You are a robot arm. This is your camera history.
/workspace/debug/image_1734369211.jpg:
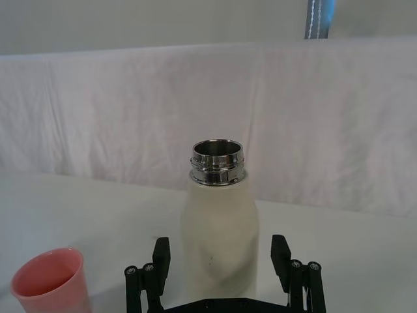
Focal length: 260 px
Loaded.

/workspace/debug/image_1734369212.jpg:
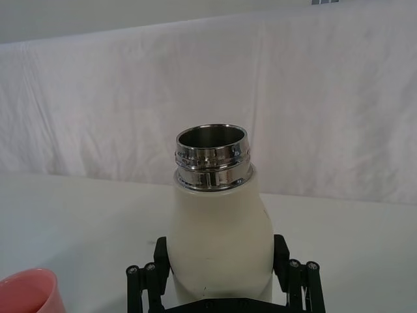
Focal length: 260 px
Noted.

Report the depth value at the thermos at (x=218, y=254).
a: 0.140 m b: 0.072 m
a
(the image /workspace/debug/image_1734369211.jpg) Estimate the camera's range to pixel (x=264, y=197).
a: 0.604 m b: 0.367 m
a
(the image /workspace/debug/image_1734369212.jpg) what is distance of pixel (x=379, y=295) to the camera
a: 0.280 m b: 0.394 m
a
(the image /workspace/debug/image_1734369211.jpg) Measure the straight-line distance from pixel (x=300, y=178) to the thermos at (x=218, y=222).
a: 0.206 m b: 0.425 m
b
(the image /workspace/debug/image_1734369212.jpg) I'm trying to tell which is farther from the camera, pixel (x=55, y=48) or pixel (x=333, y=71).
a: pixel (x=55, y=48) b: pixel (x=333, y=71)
a
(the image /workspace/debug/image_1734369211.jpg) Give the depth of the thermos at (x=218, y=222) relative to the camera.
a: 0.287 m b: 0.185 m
b
